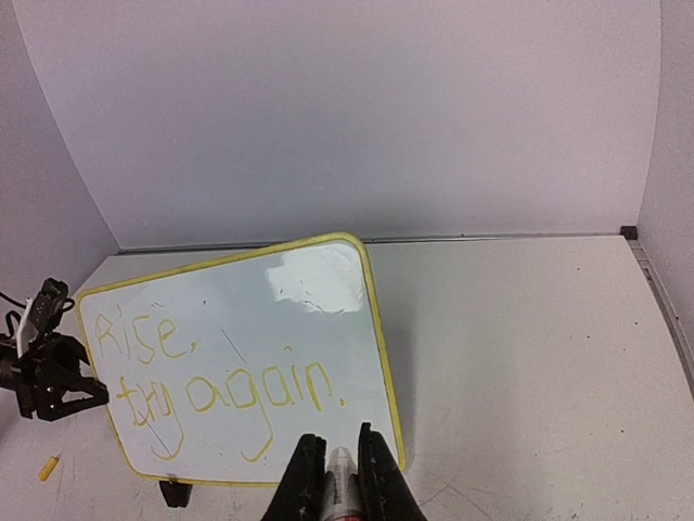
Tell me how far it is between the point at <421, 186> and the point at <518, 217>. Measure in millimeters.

168

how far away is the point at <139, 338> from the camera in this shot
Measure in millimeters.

300

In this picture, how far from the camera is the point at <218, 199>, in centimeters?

69.7

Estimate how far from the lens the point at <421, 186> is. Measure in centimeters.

56.9

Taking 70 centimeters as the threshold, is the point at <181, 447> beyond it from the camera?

no

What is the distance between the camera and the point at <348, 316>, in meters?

0.277

